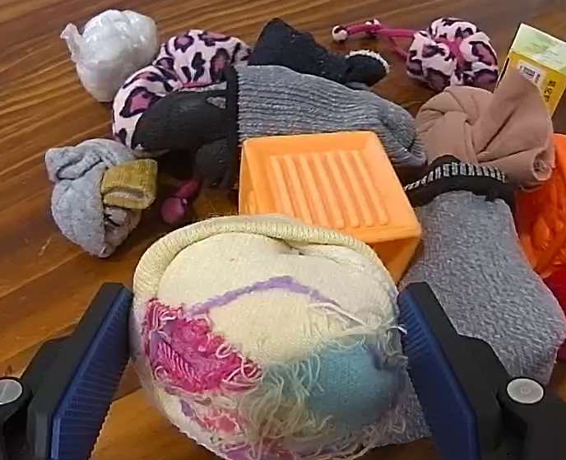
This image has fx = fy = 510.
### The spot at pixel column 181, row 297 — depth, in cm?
10.0

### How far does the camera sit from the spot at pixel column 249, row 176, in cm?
17.6

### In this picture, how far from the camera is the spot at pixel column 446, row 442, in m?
0.079

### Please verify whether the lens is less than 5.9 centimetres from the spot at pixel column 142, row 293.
No.

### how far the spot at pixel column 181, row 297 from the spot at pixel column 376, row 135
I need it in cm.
12.3

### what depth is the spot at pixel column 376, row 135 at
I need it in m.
0.196

